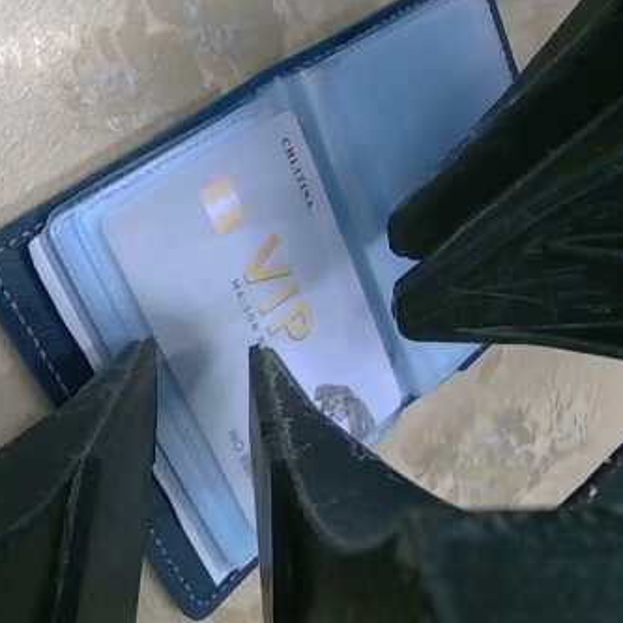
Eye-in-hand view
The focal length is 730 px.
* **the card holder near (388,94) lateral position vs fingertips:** Right 5 cm
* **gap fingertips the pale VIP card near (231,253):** 3 cm
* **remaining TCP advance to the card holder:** 7 cm
